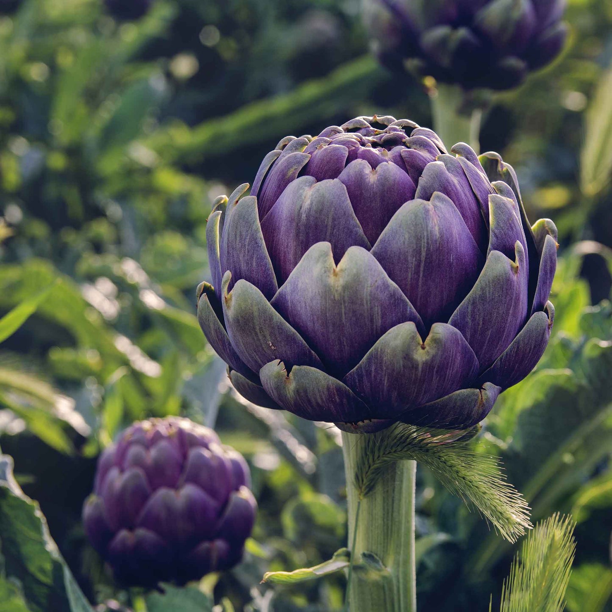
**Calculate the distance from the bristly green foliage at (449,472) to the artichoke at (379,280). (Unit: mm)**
63

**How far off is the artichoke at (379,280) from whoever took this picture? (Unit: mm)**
326

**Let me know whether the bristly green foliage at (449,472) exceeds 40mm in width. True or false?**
false

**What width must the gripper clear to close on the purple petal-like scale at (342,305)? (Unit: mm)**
40

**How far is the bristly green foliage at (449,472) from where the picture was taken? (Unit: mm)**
349

